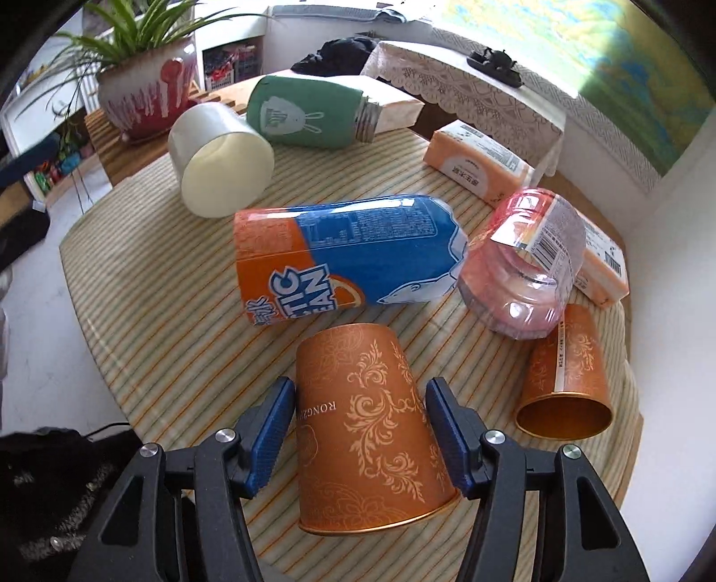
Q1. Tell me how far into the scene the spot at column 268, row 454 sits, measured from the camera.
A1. 3.1 inches

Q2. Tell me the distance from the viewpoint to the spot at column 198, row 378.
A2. 5.7 inches

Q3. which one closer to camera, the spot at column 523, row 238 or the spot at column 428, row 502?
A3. the spot at column 428, row 502

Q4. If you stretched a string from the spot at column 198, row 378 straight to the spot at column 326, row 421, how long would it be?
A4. 3.8 inches

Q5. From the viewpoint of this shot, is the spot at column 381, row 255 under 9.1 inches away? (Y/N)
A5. Y

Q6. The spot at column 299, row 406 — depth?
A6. 4.5 inches

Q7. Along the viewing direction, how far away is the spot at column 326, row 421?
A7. 3.9 inches

